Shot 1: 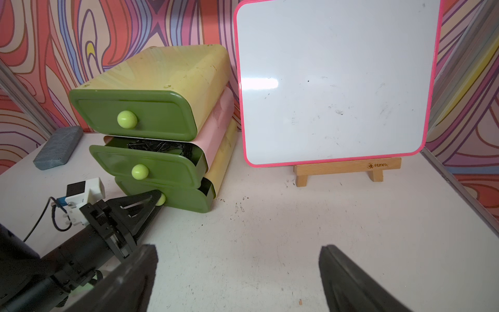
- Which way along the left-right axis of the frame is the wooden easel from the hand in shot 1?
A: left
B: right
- B
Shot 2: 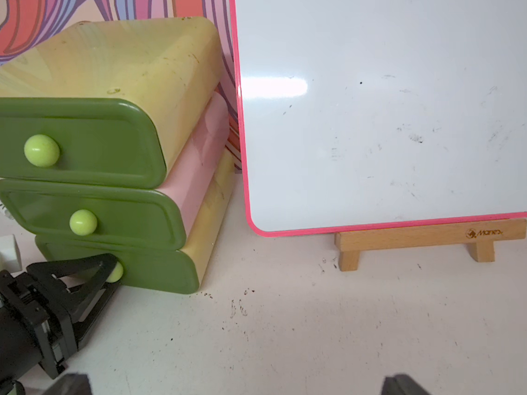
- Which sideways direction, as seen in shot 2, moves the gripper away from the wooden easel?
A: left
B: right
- A
